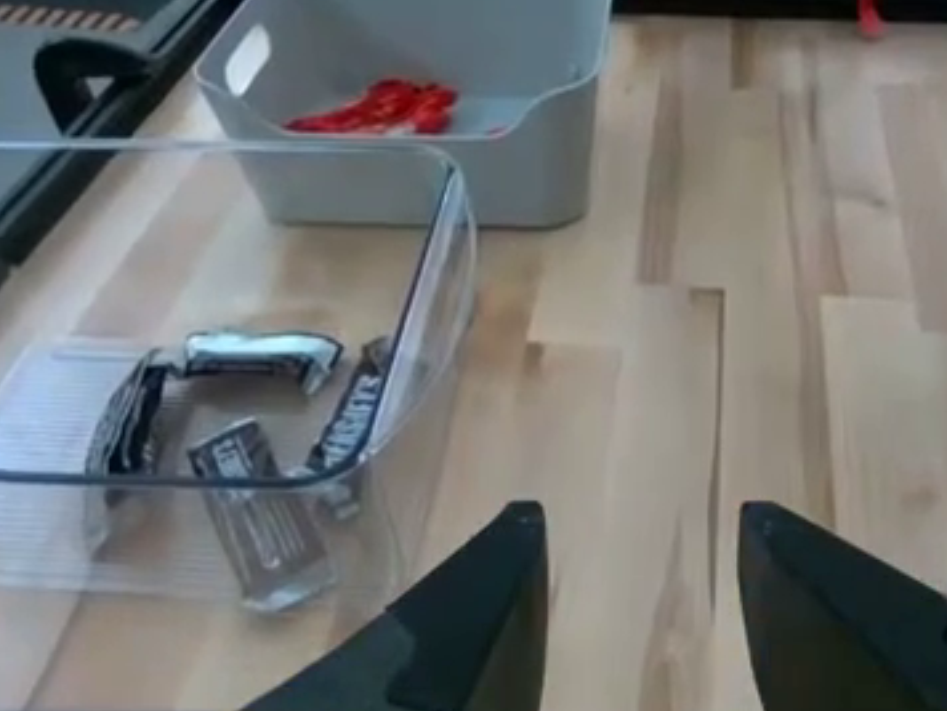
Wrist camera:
Estimate the straight-line distance from the gripper tips to the grey bin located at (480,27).
a: 0.781 metres
b: 0.447 metres
Answer: b
